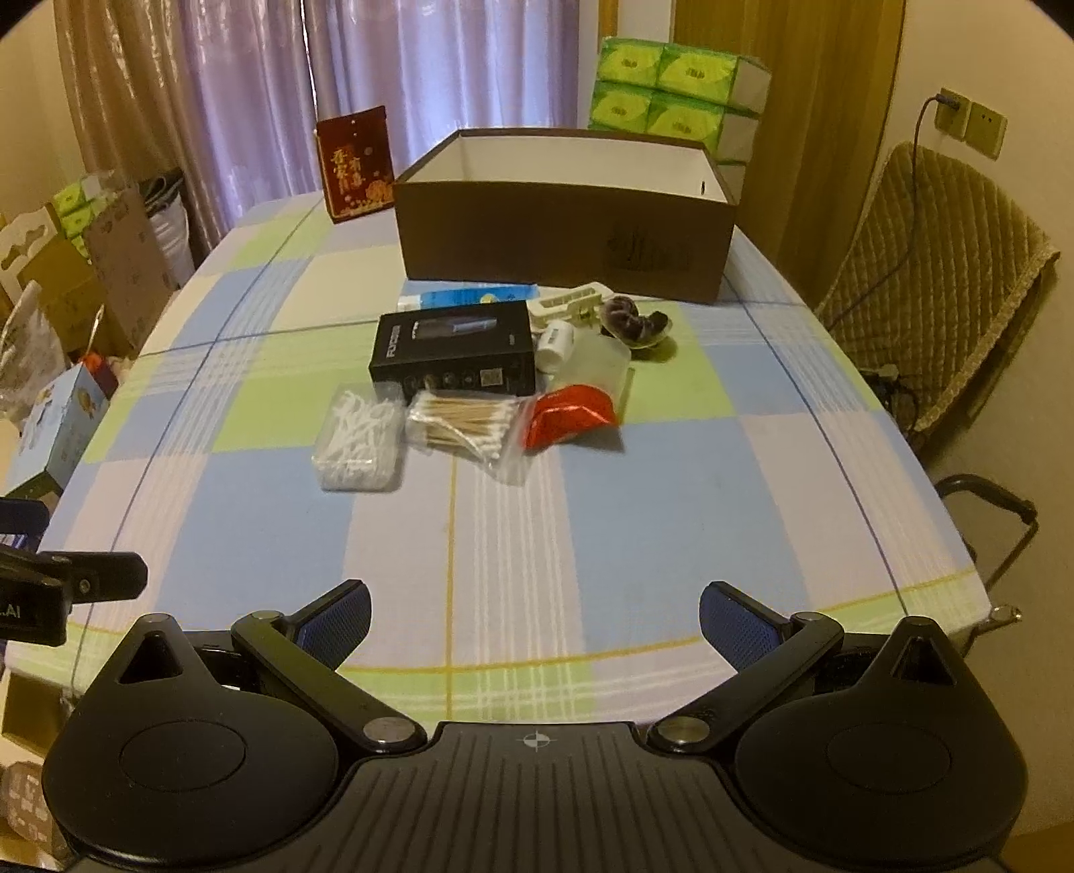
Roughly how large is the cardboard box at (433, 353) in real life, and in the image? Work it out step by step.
True span ≈ 12.6 cm
Opposite edges: (371, 357), (532, 347)
Apparent span = √((532 - 371)² + (357 - 347)²) = 161 px
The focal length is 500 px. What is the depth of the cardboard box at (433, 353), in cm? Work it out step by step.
Depth = focal length · true span / apparent span = 500 · 12.6 / 161 = 39.1 cm
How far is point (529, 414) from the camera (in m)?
0.368
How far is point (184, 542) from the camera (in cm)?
30.5
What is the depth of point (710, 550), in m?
0.305
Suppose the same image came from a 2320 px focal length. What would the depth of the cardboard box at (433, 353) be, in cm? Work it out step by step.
Depth = focal length · true span / apparent span = 2320 · 12.6 / 161 = 181.6 cm
